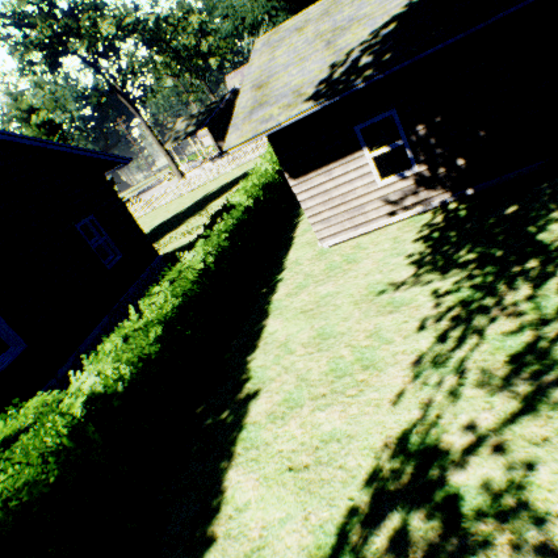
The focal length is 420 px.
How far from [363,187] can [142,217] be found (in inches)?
1419

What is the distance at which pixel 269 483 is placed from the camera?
220 inches

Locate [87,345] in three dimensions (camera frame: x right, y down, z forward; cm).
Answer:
(-497, 174, 1145)

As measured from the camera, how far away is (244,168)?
37048 mm

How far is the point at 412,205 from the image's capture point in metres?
10.4

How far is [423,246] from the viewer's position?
8978 millimetres

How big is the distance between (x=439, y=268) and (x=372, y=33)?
18.5 feet

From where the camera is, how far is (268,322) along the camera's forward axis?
9578 mm

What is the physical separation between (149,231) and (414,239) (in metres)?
25.6

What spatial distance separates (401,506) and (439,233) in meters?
6.28

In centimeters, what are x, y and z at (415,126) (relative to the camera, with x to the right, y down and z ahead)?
(318, -354, 948)

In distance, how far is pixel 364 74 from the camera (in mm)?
8229

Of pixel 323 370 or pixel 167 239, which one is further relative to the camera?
pixel 167 239

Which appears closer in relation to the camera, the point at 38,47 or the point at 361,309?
the point at 361,309

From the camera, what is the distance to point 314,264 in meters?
11.1

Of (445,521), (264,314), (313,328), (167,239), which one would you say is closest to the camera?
(445,521)

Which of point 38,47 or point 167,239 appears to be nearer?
point 167,239

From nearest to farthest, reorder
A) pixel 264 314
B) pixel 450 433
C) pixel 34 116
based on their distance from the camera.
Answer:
1. pixel 450 433
2. pixel 264 314
3. pixel 34 116

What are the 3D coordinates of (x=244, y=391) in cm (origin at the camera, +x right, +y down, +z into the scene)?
(-59, 203, 770)

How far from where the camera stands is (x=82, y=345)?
11059 millimetres

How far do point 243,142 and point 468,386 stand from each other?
6.83 meters

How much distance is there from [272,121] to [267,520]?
7.53m

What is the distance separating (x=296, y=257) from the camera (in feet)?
40.0
